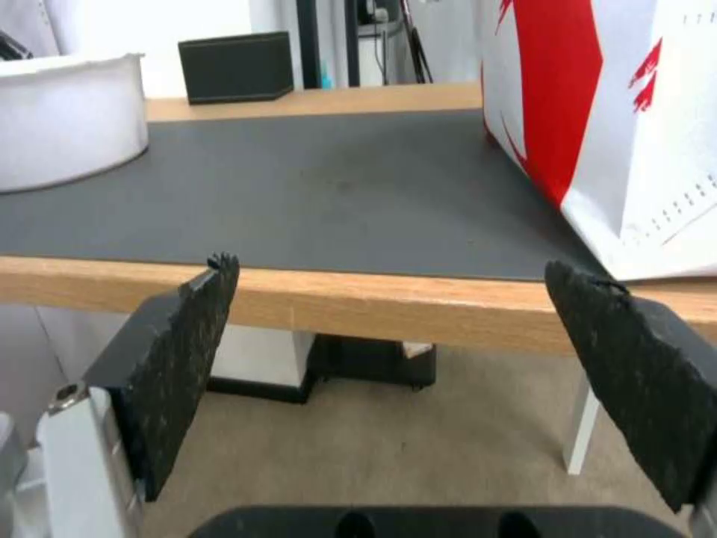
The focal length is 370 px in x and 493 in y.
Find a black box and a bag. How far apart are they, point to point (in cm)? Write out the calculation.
Black box: pixel (240, 68), depth ≈ 73.9 cm
Bag: pixel (601, 87), depth ≈ 18.4 cm
Difference across the image ≈ 44.2 cm
Depth difference = 73.9 - 18.4 = 55.5 cm
Straight-line distance = √(difference across the image² + depth difference²) = √(44.2² + 55.5²) = 70.9 cm
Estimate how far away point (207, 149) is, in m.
0.487
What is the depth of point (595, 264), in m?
0.216
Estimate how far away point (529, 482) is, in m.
1.035
